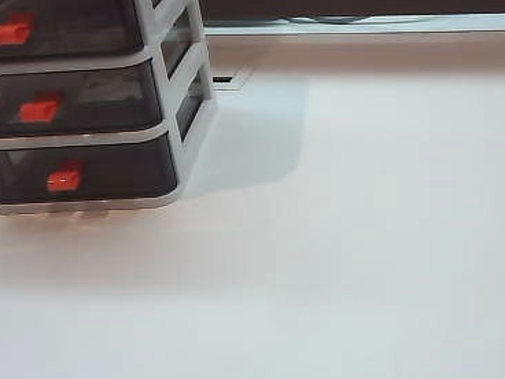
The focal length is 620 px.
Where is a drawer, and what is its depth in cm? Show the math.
Location: (99, 99)
Endpoints: (51, 73), (56, 134)
Apparent span = √((56 − 51)² + (134 − 73)²) = 61 px
True span ≈ 3.8 cm
Distance from the camera = focal length × true span ÷ apparent span = 620 × 3.8 ÷ 61 = 38.6 cm
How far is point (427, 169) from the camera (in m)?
0.43
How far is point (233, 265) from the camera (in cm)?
35.7
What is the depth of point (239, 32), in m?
0.72
